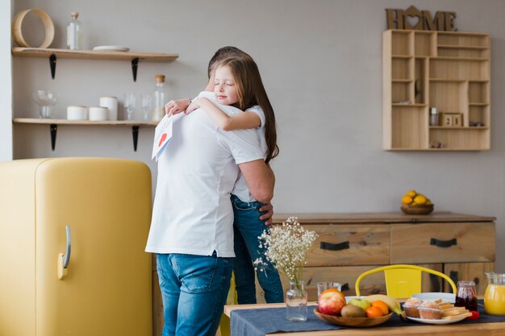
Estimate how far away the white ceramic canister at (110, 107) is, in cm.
414.5
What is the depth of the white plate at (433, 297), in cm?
230.9
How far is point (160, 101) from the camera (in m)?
4.25
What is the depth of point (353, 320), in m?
1.89
